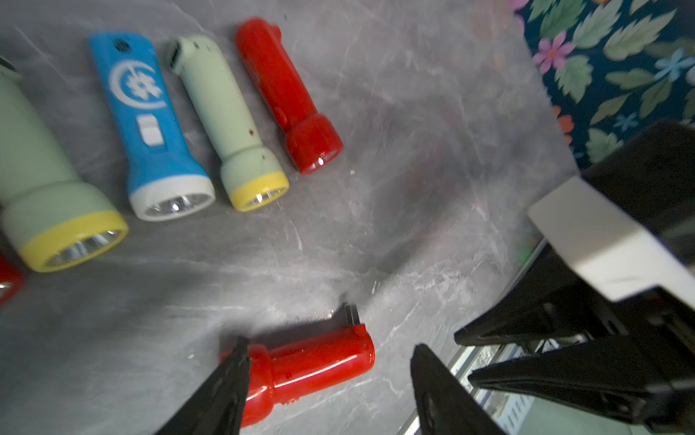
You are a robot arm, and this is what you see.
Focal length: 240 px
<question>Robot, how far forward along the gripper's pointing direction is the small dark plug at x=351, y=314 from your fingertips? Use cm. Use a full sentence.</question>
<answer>The fingertips would draw even with the small dark plug at x=351, y=314 after a forward move of 10.3 centimeters.</answer>
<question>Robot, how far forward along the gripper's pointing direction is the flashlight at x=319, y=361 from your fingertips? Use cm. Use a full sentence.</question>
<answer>The fingertips would draw even with the flashlight at x=319, y=361 after a forward move of 5.5 centimeters.</answer>
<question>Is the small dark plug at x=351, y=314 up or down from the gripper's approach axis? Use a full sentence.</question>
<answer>For pointing at the small dark plug at x=351, y=314, the required vertical shift in the end effector's frame is down.</answer>
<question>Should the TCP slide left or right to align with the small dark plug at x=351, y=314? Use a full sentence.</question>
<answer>To bring the tool in line with the small dark plug at x=351, y=314, nudge it right.</answer>
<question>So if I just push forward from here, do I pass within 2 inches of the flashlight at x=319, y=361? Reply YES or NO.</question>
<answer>NO.</answer>
